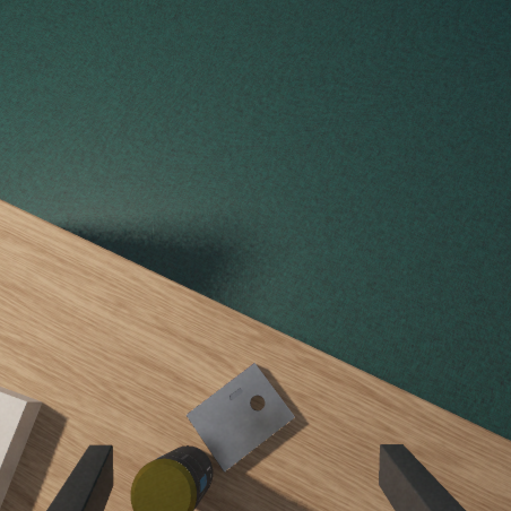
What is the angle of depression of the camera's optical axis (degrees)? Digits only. 74
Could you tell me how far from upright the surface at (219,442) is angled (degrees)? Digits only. 90
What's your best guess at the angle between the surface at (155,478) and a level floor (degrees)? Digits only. 0
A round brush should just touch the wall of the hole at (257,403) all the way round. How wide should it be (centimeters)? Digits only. 1.6
